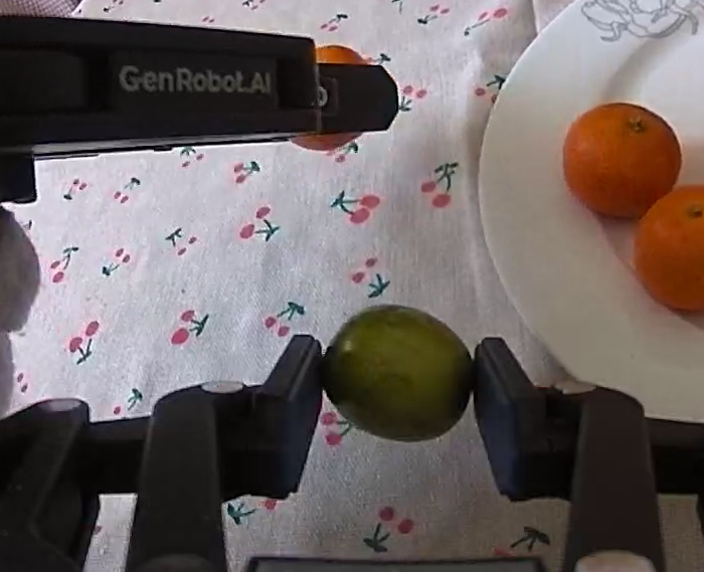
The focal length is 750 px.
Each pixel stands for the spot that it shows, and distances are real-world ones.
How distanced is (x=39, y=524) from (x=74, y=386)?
0.622 ft

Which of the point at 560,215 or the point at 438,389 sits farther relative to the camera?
the point at 560,215

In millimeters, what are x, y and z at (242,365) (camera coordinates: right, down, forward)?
(-33, 24, 224)

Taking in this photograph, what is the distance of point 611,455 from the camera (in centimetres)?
8.0

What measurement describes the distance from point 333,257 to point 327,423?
0.058m

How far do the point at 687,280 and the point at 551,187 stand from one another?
54mm

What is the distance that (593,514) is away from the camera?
6.9 cm

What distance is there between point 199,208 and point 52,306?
0.230ft

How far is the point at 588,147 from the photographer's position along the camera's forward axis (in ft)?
0.594

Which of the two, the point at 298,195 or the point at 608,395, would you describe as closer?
the point at 608,395

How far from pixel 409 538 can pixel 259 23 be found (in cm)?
25.7

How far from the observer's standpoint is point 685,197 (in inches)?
6.23

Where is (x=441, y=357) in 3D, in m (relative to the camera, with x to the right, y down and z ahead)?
(0.015, 0.012, 0.129)

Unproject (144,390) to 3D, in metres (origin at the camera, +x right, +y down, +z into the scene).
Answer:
(-0.066, 0.034, 0.233)

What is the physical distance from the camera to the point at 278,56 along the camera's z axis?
0.118 metres

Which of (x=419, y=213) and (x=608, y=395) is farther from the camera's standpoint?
(x=419, y=213)

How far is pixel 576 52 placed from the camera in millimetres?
225

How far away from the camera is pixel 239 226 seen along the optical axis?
0.261 metres

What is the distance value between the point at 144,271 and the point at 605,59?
175mm

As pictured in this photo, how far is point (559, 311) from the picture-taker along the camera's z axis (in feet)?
0.567

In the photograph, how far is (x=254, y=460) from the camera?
3.85 inches

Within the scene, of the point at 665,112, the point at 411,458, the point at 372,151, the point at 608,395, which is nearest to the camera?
the point at 608,395

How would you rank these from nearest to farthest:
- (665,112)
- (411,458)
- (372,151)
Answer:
(411,458) < (665,112) < (372,151)
